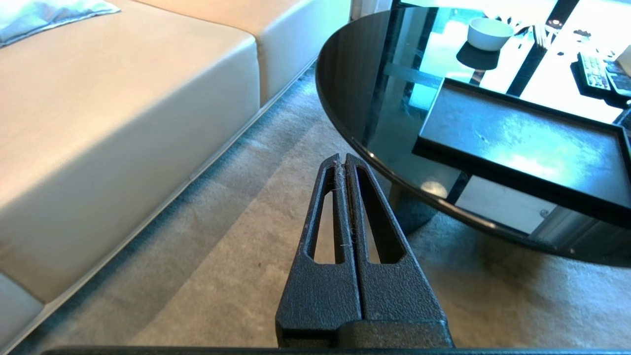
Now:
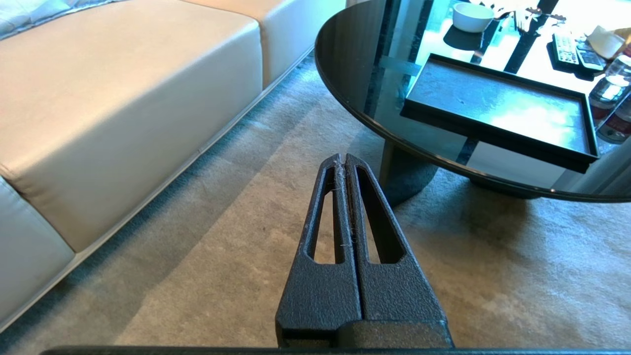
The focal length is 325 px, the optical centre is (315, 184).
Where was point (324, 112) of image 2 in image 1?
[326, 130]
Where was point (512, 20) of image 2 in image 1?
[532, 36]
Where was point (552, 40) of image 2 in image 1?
[577, 60]
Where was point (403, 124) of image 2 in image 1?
[415, 165]
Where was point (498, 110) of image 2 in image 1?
[524, 148]
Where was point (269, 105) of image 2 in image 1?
[267, 122]
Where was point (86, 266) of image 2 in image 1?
[62, 309]
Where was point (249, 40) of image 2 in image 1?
[244, 57]
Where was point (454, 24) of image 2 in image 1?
[469, 42]
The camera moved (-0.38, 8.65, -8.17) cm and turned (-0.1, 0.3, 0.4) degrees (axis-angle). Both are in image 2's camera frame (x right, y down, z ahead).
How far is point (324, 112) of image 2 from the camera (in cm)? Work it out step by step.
In image 1: (326, 130)
Lens distortion: small
With the camera's turn undone = (326, 130) rotated by (0.1, -0.3, -0.4) degrees = (324, 129)
Parallax in y = 129 - 112 = 17 px
Pixels from centre = 129 - 184 = -55 px
Depth = (focal length * move down - pixels from centre * move ahead) / parallax = (325 * 8.65 - (-55) * (-8.17)) / 17 = (2811.25 - 449.35) / 17 = 2361.9 / 17 = 138.9 cm
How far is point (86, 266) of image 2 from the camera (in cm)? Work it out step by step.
In image 1: (62, 309)
Lens distortion: small
With the camera's turn undone = (62, 309) rotated by (0.1, -0.3, -0.4) degrees = (60, 311)
Parallax in y = 311 - 266 = 45 px
Pixels from centre = 311 - 184 = 127 px
Depth = (focal length * move down - pixels from centre * move ahead) / parallax = (325 * 8.65 - 127 * (-8.17)) / 45 = (2811.25 - (-1037.59)) / 45 = 3848.84 / 45 = 85.5 cm
